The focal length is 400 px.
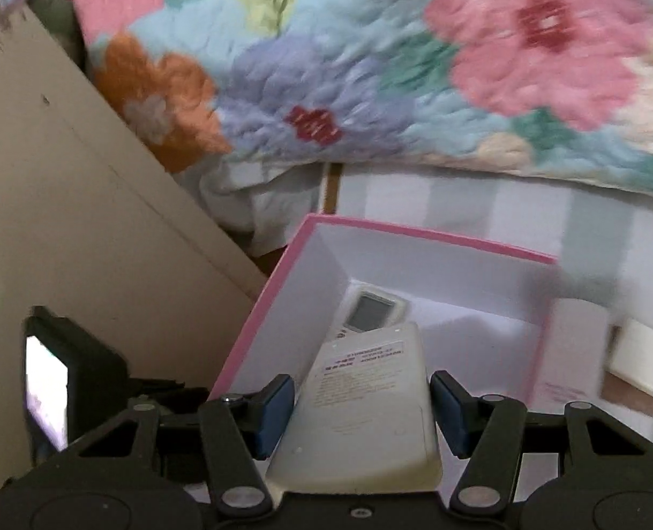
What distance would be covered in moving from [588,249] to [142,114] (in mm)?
424

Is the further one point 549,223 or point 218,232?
point 218,232

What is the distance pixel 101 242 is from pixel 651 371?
0.449 metres

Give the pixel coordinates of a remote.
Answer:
[366,413]

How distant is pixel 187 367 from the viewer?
14.80 inches

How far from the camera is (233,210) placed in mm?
430

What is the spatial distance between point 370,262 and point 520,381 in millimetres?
166

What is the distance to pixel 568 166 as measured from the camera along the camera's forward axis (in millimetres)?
264

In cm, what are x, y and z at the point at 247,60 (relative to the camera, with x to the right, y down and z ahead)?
(-6.1, -15.0, 26.2)

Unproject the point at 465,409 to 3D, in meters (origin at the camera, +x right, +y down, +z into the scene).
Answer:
(0.036, 0.037, 0.094)

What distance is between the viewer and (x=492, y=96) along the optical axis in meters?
0.258

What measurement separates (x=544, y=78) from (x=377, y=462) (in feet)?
0.884

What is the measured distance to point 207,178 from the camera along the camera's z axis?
0.395m

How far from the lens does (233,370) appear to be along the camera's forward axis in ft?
0.945

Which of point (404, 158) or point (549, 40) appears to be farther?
point (404, 158)

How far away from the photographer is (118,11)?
0.270 meters

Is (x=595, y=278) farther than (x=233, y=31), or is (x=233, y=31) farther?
(x=595, y=278)

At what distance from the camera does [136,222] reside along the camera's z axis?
1.001 feet
